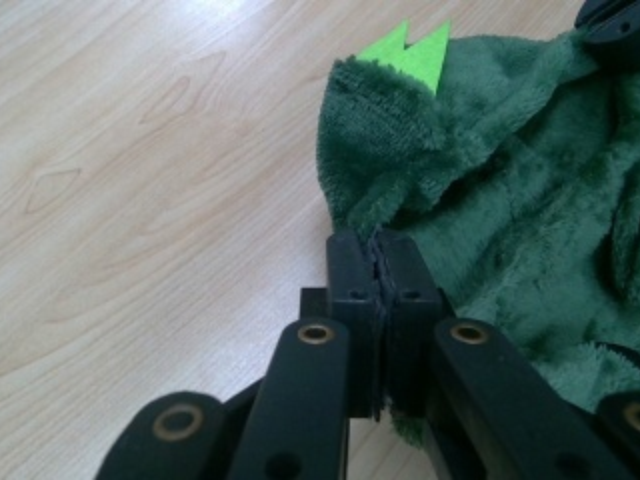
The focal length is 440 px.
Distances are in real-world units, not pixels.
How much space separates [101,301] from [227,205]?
0.069 meters

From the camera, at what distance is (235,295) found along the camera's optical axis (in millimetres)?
188

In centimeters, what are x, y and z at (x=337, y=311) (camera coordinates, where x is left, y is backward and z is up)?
(-0.3, -7.9, -1.3)

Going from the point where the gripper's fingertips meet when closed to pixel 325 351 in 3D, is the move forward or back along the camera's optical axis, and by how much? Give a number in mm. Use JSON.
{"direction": "back", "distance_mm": 45}

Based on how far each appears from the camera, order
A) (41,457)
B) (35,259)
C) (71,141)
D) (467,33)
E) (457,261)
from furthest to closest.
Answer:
(467,33)
(71,141)
(35,259)
(41,457)
(457,261)

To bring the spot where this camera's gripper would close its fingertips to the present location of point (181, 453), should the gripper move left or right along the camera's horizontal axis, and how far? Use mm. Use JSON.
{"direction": "left", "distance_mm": 27}

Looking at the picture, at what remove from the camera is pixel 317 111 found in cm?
22.4

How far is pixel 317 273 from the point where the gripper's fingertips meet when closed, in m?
0.079

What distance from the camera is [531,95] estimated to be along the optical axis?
0.124m

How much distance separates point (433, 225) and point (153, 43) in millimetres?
202

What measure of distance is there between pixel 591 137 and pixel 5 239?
0.819 feet

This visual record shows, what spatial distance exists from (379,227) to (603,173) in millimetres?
99

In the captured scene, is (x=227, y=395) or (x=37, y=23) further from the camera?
(x=37, y=23)

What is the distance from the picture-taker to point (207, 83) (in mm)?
231

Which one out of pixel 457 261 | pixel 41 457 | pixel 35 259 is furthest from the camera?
pixel 35 259

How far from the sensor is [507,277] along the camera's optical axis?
133 mm

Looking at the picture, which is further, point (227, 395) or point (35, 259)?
point (35, 259)

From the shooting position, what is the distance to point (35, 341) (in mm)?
181

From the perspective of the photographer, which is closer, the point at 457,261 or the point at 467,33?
the point at 457,261

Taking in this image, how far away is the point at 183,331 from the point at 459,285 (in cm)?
11.7

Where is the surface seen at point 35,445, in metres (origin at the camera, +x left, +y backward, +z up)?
(0.110, -0.167, -0.079)

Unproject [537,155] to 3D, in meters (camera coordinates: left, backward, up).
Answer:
(-0.077, -0.153, 0.030)

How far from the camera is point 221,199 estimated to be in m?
0.206

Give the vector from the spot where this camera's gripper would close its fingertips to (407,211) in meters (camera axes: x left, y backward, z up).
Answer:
(-0.014, -0.006, 0.016)

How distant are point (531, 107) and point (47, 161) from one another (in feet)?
0.706

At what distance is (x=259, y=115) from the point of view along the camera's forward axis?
22.3 cm

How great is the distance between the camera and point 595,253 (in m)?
0.153
